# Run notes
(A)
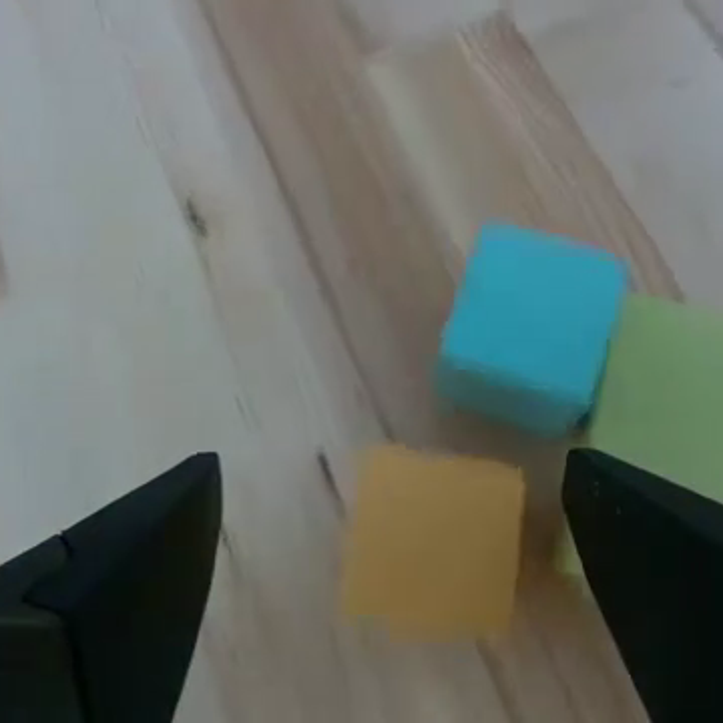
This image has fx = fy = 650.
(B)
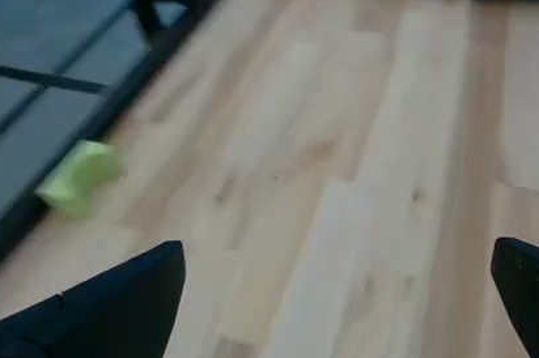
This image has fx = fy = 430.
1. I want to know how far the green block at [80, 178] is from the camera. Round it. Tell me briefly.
That's 36 centimetres.
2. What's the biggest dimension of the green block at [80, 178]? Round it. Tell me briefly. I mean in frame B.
It comes to about 7 centimetres.
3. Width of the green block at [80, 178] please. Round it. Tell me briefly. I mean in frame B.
Maybe 4 centimetres.
